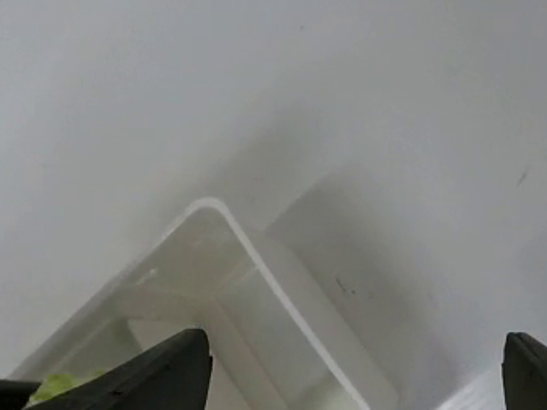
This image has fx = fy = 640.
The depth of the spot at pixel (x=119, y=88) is 18.9 inches.
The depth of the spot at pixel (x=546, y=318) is 12.6 inches.
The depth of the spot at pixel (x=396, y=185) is 14.6 inches.
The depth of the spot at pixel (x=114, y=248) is 18.0 inches.
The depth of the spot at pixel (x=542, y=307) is 12.6 inches.
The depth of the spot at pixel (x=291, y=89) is 16.4 inches.
